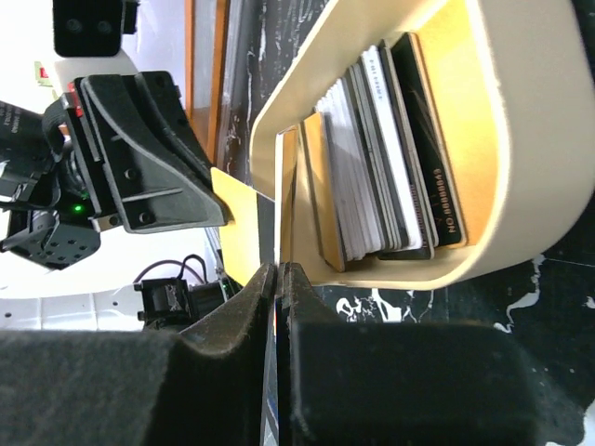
camera depth of the spot at (366, 341)	33 mm
the spot at (563, 216) vs the spot at (86, 44) farther	the spot at (86, 44)
distance the spot at (366, 341) to the spot at (99, 127)	240 mm
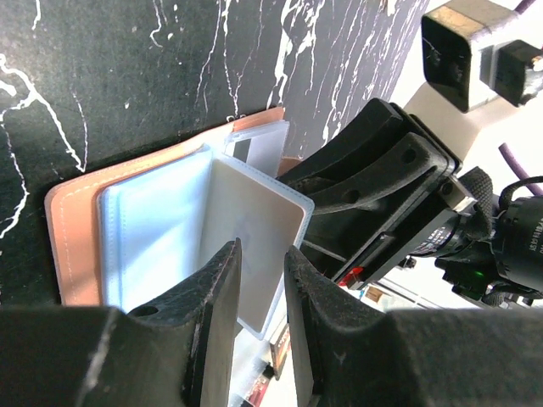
camera depth of the spot at (87, 135)	105 mm
the spot at (352, 68) vs the spot at (195, 147) farther	the spot at (352, 68)
distance the spot at (178, 117) to the spot at (126, 101)	29 mm
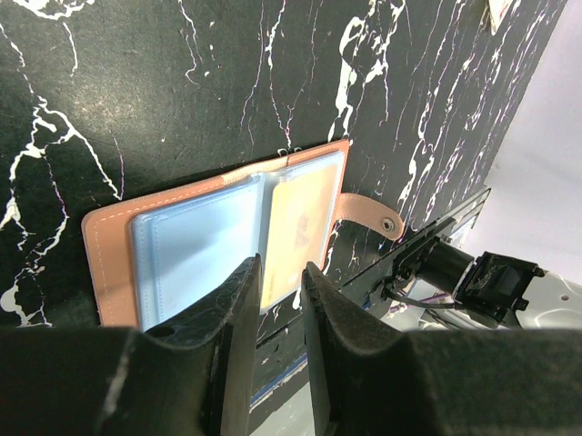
camera depth of the spot at (386, 295)	454 mm
the spot at (361, 108) vs the spot at (143, 106) farther	the spot at (361, 108)
distance the spot at (361, 108) to the spot at (255, 203)	102 mm
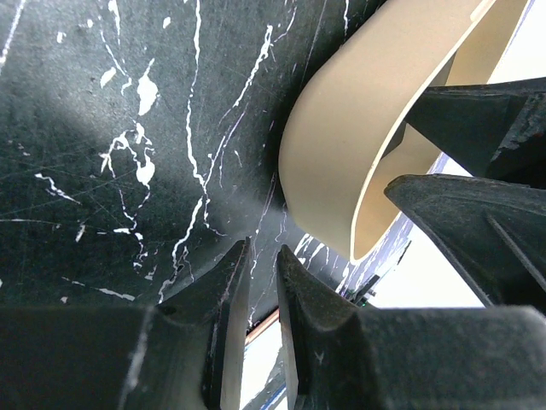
camera depth of the spot at (119, 52)	74 mm
the spot at (197, 53) vs the spot at (414, 143) farther	the spot at (414, 143)
distance the spot at (496, 233) to the spot at (119, 52)	141 mm
